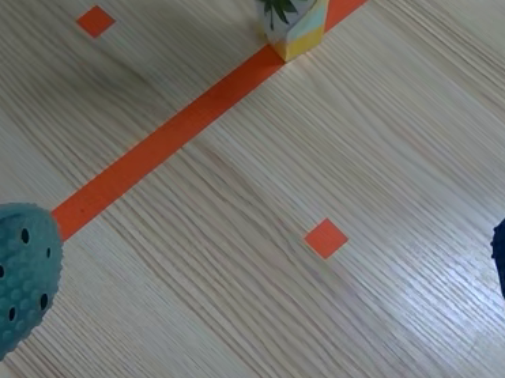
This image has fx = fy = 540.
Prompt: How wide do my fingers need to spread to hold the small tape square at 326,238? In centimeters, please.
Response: 2.1 cm

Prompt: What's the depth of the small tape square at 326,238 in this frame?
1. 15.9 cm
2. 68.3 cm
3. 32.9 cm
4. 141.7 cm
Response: 3

